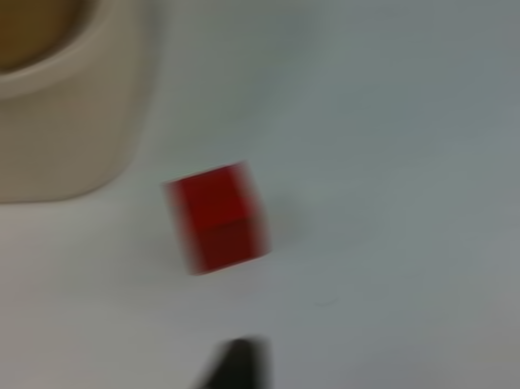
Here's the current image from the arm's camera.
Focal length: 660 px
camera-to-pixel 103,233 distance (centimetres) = 50.7
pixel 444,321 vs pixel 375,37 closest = pixel 444,321
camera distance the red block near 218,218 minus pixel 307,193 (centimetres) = -7.3
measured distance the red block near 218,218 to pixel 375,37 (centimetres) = 28.7
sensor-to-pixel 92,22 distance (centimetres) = 44.8
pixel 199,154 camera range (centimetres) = 55.1
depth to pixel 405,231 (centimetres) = 48.0
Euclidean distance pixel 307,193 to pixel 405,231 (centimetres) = 8.2
